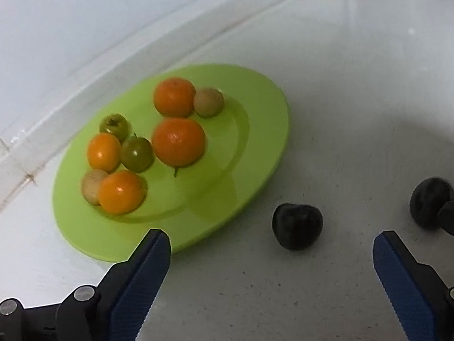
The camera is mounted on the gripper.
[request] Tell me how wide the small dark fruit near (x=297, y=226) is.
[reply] Around 2.7 centimeters.
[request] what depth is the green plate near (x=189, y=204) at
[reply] Around 19.2 centimeters.
